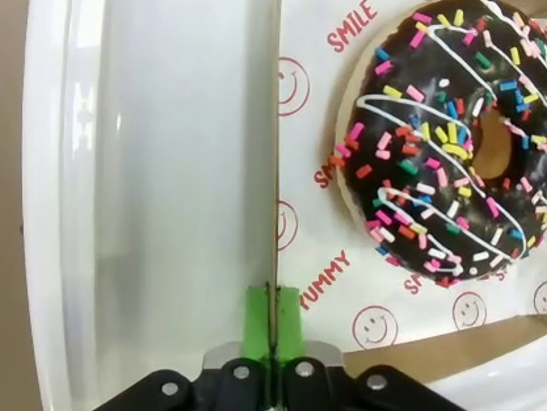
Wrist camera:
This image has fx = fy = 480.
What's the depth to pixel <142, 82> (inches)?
5.2 inches
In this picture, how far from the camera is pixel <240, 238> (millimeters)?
155 millimeters
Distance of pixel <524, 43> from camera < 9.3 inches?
Yes
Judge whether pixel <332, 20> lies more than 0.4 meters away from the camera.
No
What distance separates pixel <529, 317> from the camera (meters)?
0.195 meters
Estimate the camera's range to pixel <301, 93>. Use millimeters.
149 millimeters
